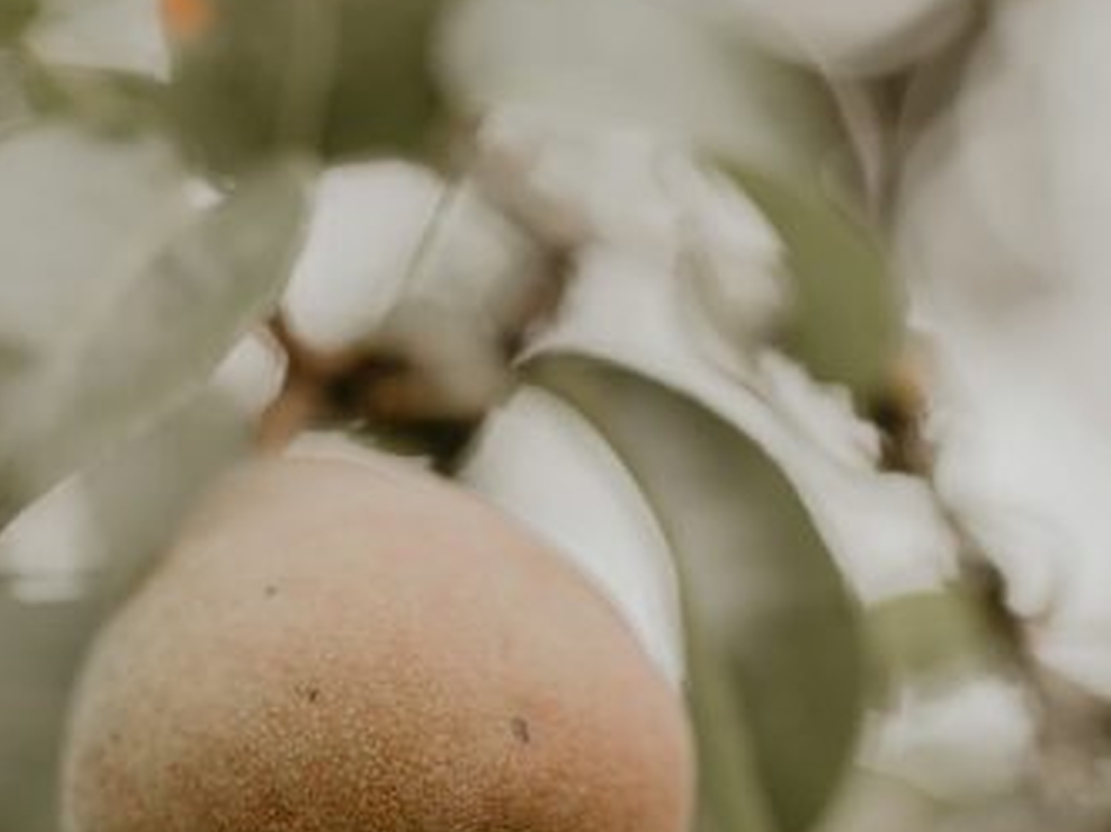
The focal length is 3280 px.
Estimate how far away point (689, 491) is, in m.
0.366
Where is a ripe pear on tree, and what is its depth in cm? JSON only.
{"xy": [377, 783], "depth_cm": 30.9}
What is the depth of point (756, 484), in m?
0.364
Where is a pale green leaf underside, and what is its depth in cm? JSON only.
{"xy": [58, 317], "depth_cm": 32.0}
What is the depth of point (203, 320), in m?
0.318
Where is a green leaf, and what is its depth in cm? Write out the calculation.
Pixel: (743, 578)
Opposite edges: (615, 364), (840, 780)
Size in pixels = √((840 − 615)² + (780 − 364)²) = 473 px
Real size ≈ 5.2 cm
Distance from the camera = focal length × real size / size in pixels = 3280 × 5.2 / 473 = 36.1 cm
